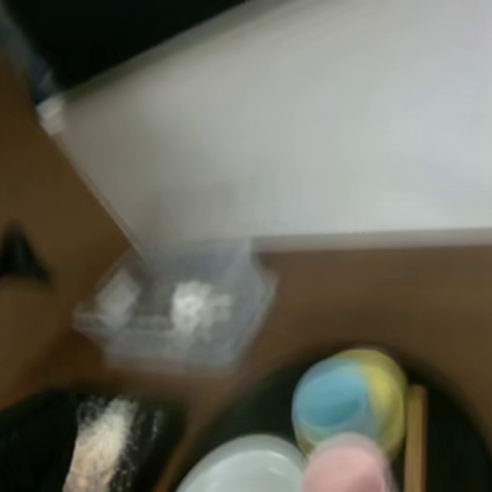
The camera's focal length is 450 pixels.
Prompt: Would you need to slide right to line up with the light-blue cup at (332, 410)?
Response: Yep.

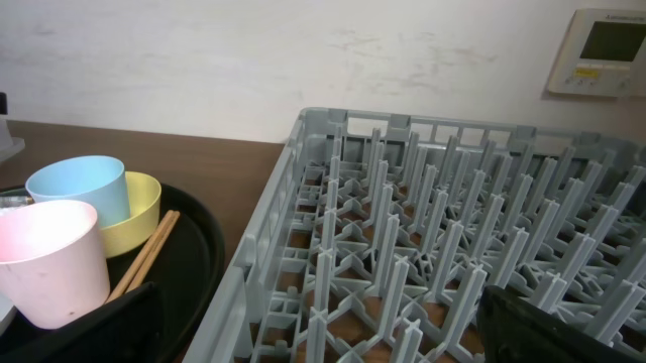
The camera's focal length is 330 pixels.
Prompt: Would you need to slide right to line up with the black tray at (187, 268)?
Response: Nope.

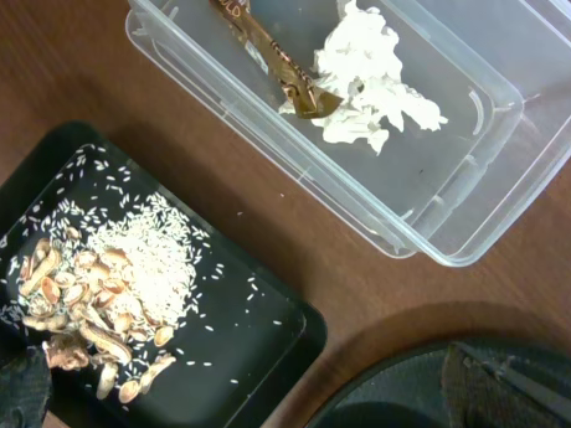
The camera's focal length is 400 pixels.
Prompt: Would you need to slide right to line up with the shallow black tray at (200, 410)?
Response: Nope.

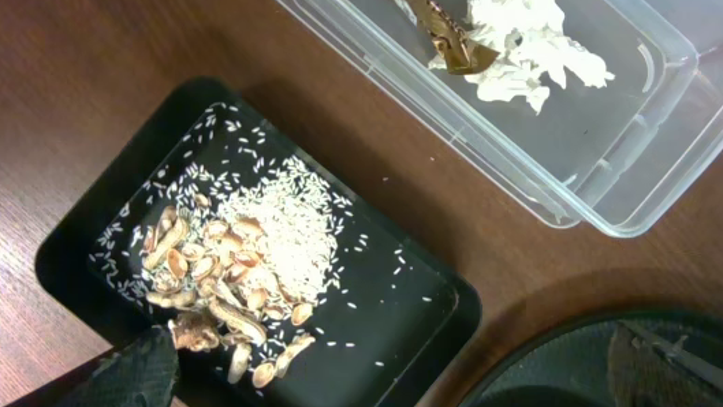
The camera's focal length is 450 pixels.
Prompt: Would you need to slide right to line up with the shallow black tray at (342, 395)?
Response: Nope.

